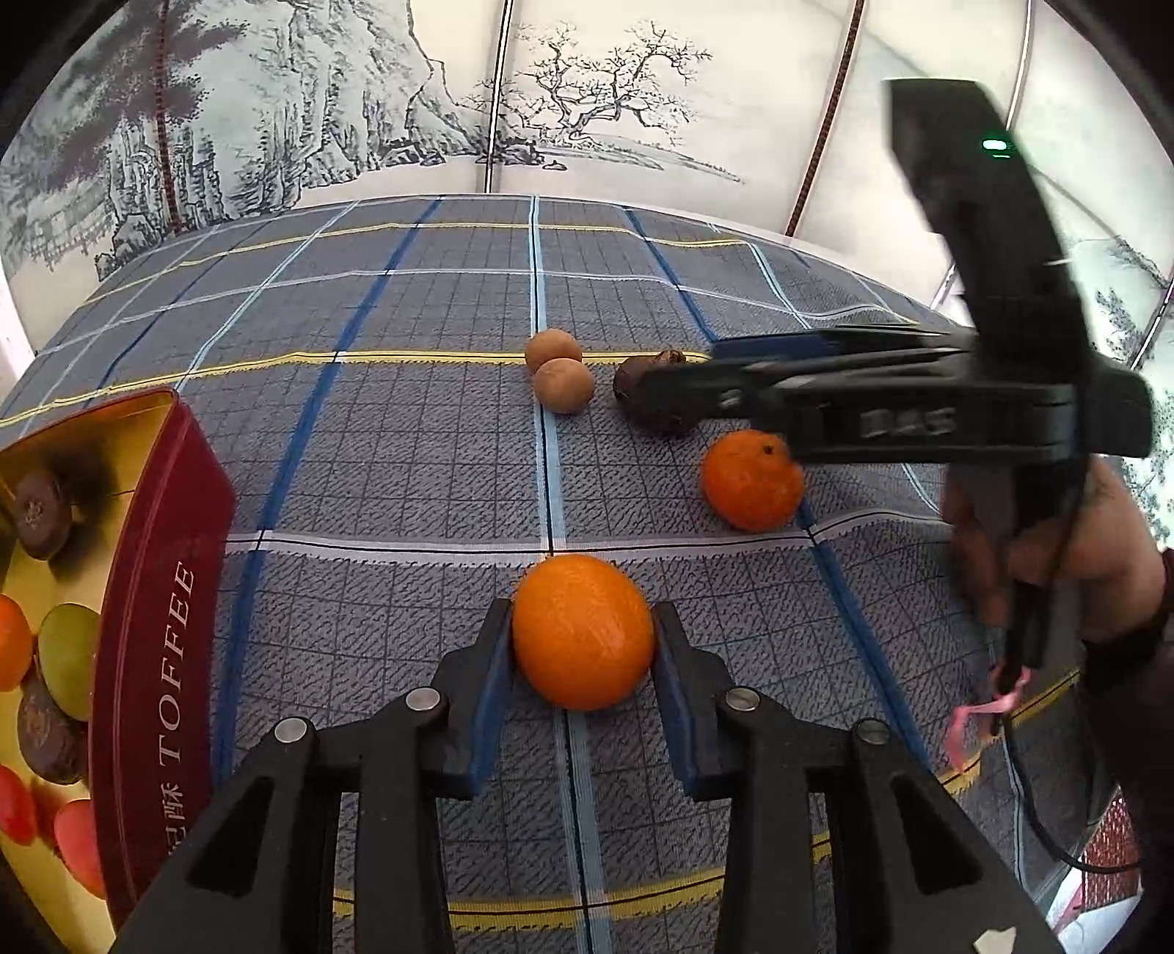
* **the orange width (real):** 1.3 in
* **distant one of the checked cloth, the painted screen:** The painted screen
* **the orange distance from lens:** 3.7 in
